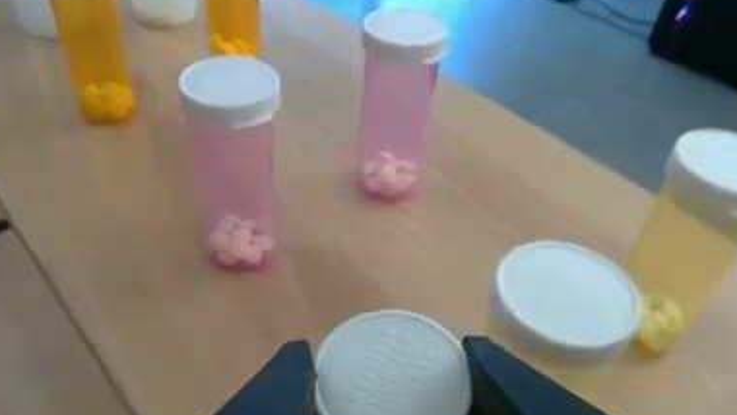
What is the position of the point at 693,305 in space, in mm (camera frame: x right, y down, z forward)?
(90, 28, 178)

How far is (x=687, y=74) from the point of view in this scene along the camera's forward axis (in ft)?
8.285

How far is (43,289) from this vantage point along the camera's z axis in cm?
36.9

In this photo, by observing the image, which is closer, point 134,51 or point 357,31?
point 134,51

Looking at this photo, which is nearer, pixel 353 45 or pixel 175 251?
pixel 175 251

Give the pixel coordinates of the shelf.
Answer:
(47, 297)

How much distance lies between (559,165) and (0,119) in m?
0.226

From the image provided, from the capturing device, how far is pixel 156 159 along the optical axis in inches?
9.28

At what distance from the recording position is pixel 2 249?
39.1 cm

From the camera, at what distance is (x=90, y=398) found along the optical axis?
31.5 cm

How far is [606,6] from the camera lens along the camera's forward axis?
2949mm

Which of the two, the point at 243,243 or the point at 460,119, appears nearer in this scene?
the point at 243,243

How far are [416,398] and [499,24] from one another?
9.150 ft

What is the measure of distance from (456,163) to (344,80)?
0.074 meters

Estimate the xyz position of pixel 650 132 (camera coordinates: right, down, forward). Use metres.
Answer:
(0.942, -0.246, 2.186)

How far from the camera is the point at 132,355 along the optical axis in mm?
168

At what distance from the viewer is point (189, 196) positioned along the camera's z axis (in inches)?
8.73

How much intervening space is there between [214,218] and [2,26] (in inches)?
7.94
